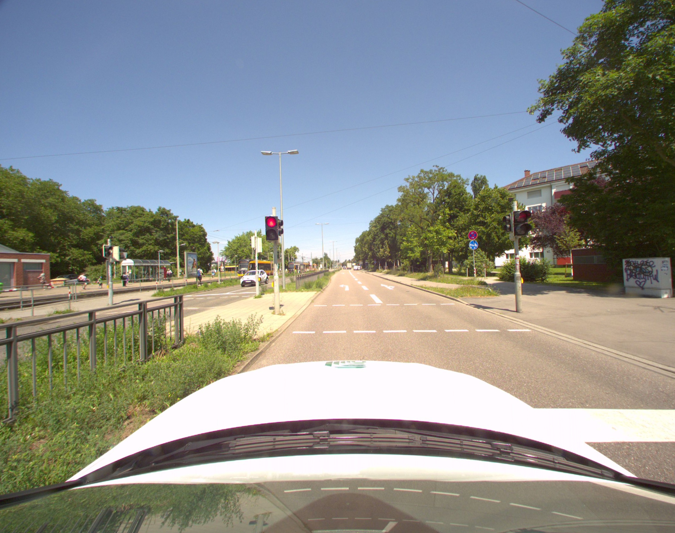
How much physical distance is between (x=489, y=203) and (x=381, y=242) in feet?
105

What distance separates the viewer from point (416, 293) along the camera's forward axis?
13.4m

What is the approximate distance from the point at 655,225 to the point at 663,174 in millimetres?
1891

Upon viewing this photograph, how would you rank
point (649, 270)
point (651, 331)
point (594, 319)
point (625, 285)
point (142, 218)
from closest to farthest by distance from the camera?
point (651, 331) → point (594, 319) → point (649, 270) → point (625, 285) → point (142, 218)

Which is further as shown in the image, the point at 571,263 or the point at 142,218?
the point at 142,218

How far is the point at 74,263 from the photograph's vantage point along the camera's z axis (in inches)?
2350

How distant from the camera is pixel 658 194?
32.4 ft

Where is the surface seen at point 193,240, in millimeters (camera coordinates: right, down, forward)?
(-38001, -6252, 64389)

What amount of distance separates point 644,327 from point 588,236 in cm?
1032

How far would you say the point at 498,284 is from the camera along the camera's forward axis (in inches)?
617

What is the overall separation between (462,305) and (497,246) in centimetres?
2273

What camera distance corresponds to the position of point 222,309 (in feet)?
29.8

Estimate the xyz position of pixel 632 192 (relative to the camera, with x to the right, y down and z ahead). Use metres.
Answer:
(11.66, -2.88, 10.13)

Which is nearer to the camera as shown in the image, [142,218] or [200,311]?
[200,311]

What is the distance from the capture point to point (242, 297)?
14.0m

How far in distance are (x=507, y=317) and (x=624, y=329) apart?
87.4 inches

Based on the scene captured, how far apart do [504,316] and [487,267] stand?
21243mm

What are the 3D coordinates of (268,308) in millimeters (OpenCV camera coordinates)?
(-2618, 1508, 8994)

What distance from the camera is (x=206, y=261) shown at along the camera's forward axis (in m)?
77.4

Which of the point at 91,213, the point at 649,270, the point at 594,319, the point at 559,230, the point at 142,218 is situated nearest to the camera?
the point at 594,319

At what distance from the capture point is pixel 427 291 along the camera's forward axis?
46.3 feet

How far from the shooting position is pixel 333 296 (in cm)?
1283

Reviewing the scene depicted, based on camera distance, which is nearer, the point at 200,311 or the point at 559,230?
the point at 200,311
